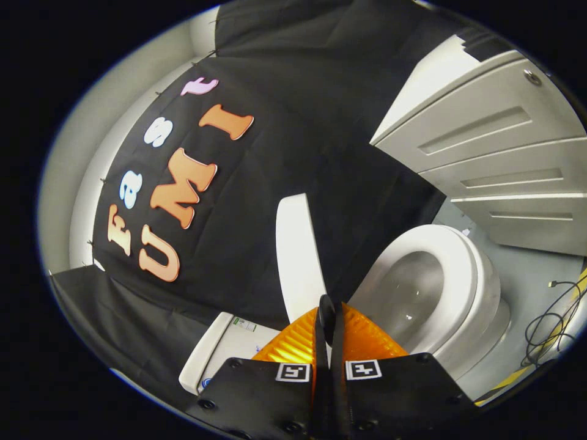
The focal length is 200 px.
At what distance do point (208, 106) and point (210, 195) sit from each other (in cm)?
61.0

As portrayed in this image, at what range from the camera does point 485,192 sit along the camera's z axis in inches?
9.58

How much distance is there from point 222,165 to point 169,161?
0.36 metres

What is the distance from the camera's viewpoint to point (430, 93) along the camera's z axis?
156mm

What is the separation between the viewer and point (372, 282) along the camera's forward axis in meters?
0.46

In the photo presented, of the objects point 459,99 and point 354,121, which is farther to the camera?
point 354,121

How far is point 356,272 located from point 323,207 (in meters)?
0.43

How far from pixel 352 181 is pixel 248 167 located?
518mm

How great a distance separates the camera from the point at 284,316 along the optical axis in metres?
1.02

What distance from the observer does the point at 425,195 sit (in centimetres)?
95.7

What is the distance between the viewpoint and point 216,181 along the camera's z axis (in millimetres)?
938

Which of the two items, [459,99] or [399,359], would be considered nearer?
[399,359]

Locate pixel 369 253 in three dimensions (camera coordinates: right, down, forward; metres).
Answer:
(0.398, 0.203, 0.990)

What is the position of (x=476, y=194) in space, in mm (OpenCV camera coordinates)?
(357, -67, 272)

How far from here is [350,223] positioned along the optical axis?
97.0cm

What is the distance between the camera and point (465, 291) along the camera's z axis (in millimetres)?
186

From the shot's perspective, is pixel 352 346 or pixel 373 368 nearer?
pixel 373 368
